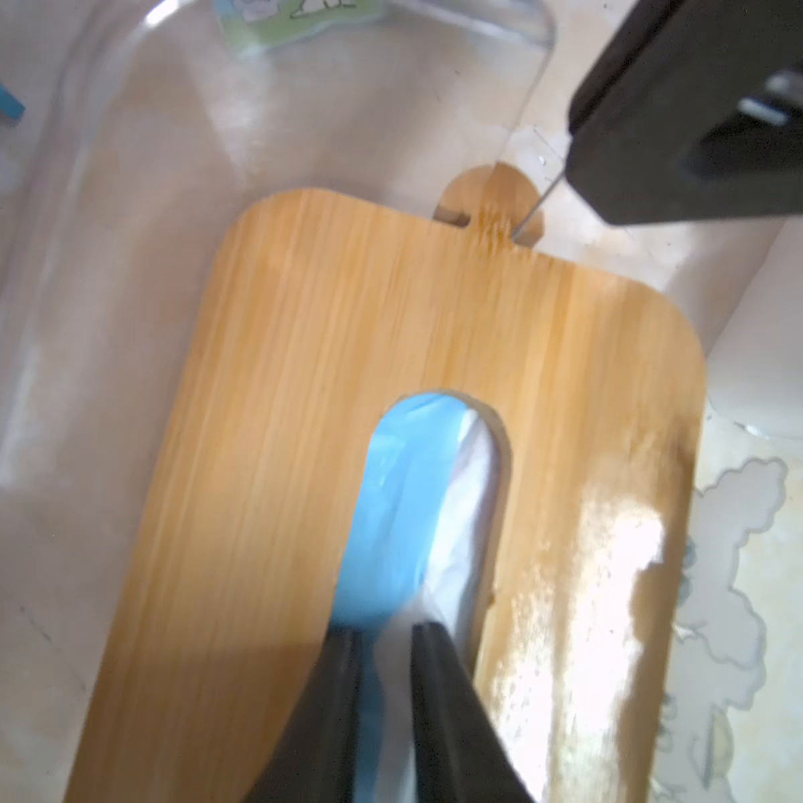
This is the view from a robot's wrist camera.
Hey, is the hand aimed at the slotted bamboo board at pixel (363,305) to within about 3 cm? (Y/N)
N.
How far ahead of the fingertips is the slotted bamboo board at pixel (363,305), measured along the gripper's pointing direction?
3.2 cm.
